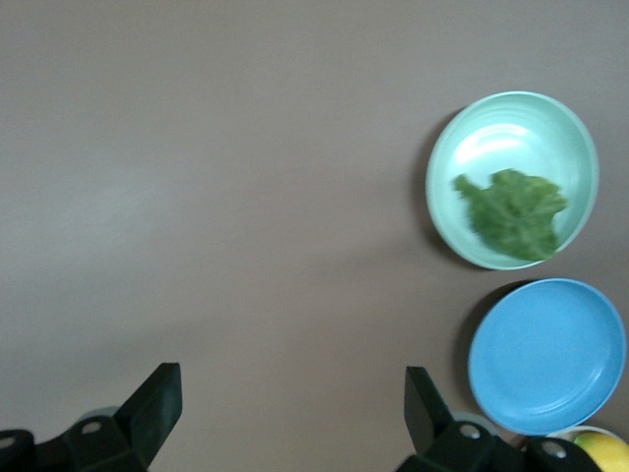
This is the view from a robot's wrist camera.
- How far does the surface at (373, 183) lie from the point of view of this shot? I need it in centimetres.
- About 43.7 centimetres.
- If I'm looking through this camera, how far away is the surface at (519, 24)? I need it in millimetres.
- About 428 millimetres.
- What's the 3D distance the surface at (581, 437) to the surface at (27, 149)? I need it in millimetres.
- About 733 millimetres.
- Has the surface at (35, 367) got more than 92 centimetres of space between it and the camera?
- No.
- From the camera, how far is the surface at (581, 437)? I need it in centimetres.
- About 47.8 centimetres.
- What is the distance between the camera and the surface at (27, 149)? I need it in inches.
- About 15.8 inches.
